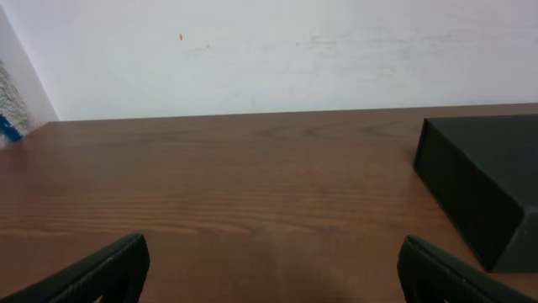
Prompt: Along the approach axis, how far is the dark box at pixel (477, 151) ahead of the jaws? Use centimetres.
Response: Roughly 19.3 centimetres ahead of the tips.

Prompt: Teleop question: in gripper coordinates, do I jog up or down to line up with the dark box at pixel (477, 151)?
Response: The gripper should go down.

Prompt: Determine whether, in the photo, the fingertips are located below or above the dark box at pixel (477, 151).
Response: The fingertips appear below the dark box at pixel (477, 151) in the photo.

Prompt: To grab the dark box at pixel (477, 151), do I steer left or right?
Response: Should be right.

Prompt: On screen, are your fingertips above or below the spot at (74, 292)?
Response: The fingertips appear above the spot at (74, 292) in the picture.

